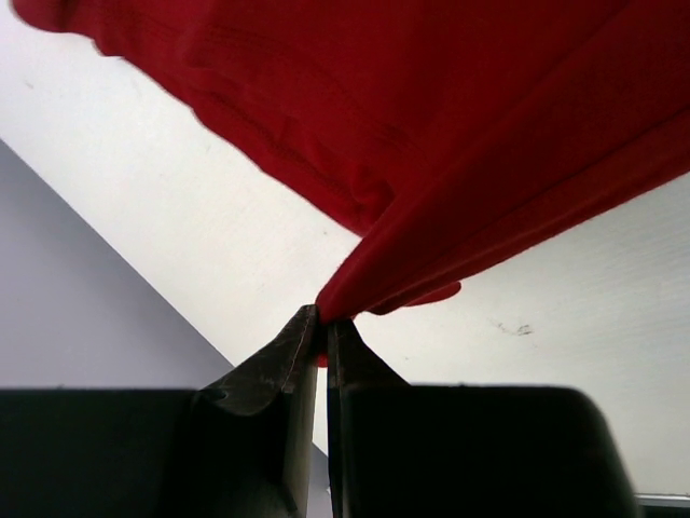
- the cloth at pixel (x=431, y=130) z distance from camera: 18cm
- the surface at (x=654, y=157) depth: 12cm
- the surface at (x=423, y=80) vs the surface at (x=70, y=338) farther: the surface at (x=70, y=338)
- the surface at (x=287, y=210) camera distance: 25cm
